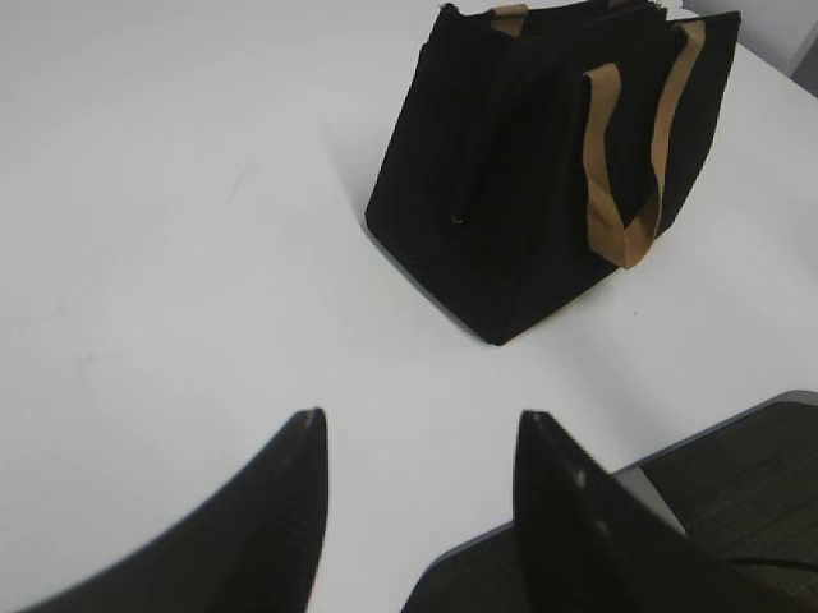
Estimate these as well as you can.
Prompt: Specify the displacement of the fingertips to the black bag at (532, 107), resolved along the gripper's left-right, up-down and forward-back axes.
Response: 61 mm right, 45 mm up, 255 mm forward

